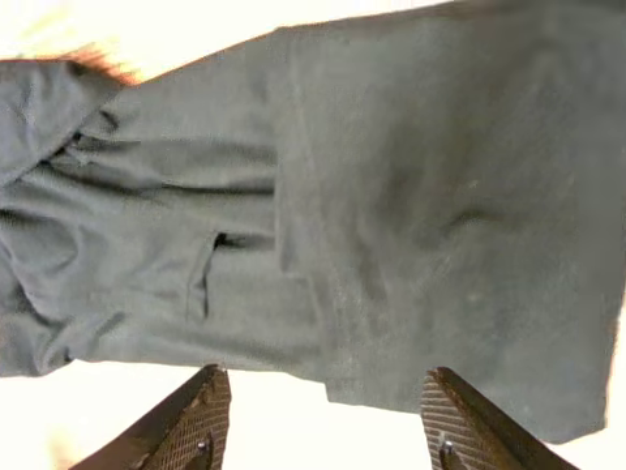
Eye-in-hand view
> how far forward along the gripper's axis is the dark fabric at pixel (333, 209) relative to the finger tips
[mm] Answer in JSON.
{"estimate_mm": 151}
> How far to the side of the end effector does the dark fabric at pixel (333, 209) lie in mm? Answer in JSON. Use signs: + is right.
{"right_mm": 4}
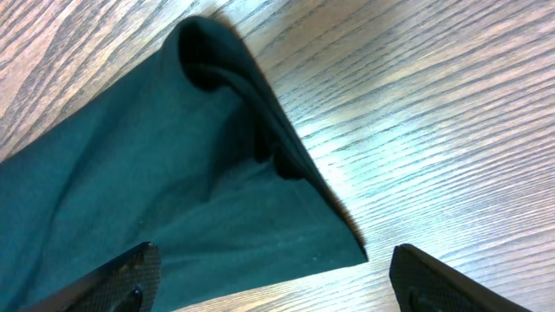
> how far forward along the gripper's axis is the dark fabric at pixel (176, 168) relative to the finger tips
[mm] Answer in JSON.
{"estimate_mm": 89}
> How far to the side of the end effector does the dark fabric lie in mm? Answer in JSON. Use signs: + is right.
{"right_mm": -64}
